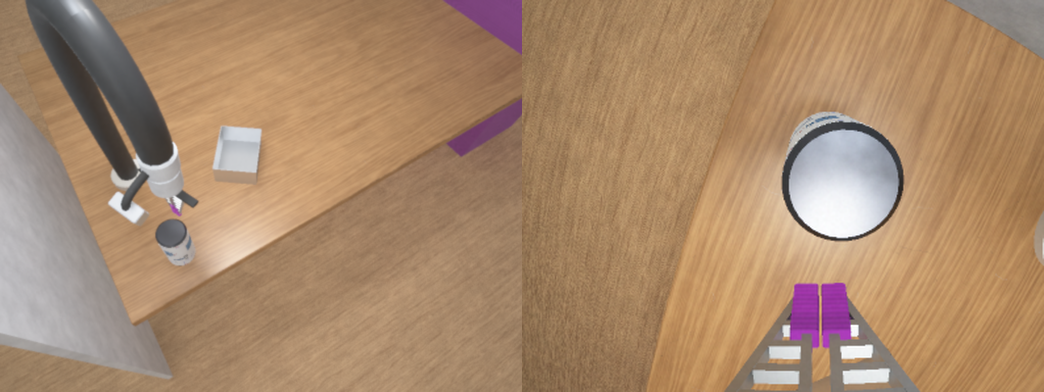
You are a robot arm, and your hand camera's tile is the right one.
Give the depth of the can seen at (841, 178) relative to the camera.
Around 19.8 cm
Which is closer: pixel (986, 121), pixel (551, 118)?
Pixel (986, 121)
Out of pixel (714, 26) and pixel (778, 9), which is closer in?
Pixel (778, 9)
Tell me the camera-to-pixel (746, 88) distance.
Around 30.6 cm
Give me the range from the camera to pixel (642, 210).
Around 122.2 cm
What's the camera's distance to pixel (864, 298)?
Around 35.0 cm
